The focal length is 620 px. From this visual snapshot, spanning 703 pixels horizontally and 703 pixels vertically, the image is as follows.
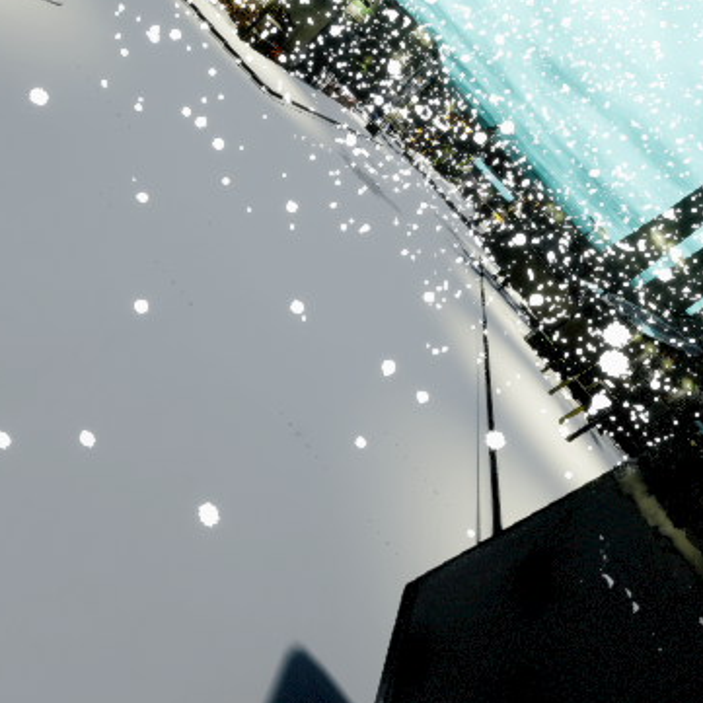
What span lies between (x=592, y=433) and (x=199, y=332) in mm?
32895

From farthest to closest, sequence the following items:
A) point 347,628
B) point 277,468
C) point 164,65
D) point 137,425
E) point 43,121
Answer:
point 164,65
point 43,121
point 277,468
point 347,628
point 137,425

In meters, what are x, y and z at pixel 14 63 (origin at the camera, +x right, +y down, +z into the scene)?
(-5.67, -4.86, 9.39)

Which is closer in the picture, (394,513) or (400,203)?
(394,513)

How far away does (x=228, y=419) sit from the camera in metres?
8.02

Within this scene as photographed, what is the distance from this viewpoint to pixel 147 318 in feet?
26.0

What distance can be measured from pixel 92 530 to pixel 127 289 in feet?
12.2

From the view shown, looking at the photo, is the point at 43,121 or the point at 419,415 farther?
the point at 419,415

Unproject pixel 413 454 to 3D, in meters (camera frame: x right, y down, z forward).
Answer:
(1.13, 1.97, 12.76)

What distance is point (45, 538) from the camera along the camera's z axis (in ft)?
15.6

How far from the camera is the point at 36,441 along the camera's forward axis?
5219mm

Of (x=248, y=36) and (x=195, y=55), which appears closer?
(x=195, y=55)

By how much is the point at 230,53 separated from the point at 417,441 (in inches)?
888

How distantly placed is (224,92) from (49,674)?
20772 millimetres

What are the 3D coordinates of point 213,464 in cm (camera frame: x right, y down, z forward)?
(-161, 129, 717)

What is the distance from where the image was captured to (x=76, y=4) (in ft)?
46.5

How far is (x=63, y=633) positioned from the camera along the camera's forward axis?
444 centimetres

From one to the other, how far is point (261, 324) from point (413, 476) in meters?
3.99

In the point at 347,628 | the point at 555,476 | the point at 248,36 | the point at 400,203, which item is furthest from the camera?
the point at 400,203

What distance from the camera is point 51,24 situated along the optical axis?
1191cm

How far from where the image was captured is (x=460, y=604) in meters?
5.10

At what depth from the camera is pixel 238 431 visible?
26.4 ft

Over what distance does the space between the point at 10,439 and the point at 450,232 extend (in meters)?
56.1
